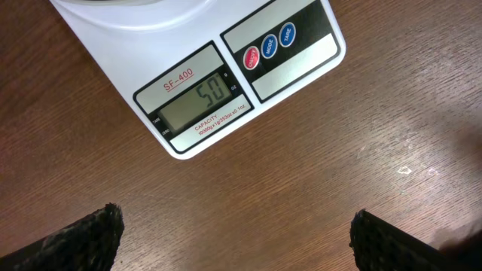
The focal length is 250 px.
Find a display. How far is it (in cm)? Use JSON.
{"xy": [209, 93], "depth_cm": 17.5}
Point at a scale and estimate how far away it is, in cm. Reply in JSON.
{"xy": [203, 60], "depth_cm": 16.6}
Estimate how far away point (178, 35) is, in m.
0.159
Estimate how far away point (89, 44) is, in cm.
15.7
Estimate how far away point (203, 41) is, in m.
0.162
